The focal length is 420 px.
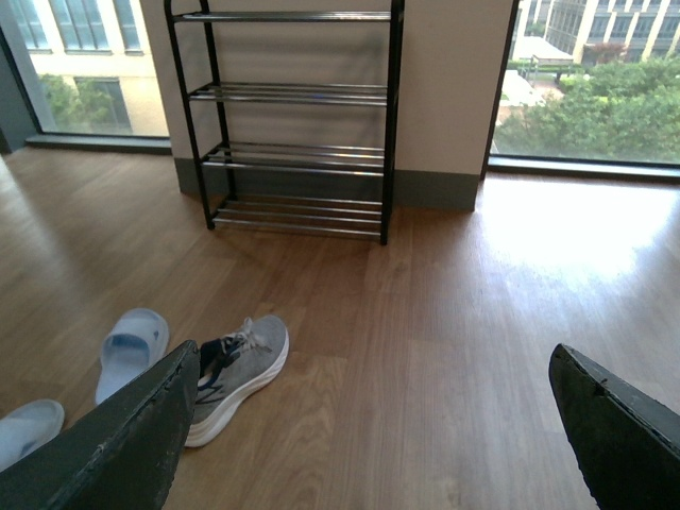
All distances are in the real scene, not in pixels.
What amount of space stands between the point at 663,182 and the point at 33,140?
2.516 meters

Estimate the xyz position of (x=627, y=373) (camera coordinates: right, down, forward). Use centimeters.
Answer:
(51.9, 20.5, 75.7)

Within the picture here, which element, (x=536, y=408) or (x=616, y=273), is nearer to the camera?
(x=536, y=408)

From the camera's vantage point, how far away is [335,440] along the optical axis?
2.103ft

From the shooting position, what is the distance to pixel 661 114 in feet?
5.105

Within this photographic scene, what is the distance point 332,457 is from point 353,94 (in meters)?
0.938

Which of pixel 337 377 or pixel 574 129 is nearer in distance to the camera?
pixel 337 377

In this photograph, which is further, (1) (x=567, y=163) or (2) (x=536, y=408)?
(1) (x=567, y=163)

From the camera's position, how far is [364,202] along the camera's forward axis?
1.320m

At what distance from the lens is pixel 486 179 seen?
1552 mm

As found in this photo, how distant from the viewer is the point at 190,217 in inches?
49.31

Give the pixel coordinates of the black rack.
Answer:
(292, 118)

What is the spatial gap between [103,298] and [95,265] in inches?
6.06

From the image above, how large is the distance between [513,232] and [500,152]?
0.639m

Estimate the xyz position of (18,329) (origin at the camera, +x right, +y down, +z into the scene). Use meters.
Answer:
(-0.647, 0.141, 0.844)

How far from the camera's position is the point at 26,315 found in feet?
2.889

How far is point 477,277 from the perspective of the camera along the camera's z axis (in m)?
1.001

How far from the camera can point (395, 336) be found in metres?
0.827
